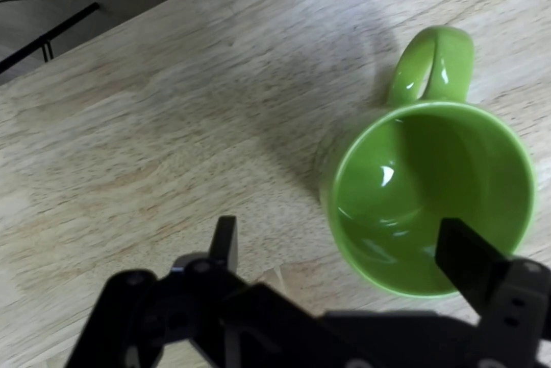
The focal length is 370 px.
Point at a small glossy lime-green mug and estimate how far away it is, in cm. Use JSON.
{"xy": [422, 162], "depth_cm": 23.7}
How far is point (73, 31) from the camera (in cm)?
92.4
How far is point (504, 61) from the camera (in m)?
0.233
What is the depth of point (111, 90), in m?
0.248
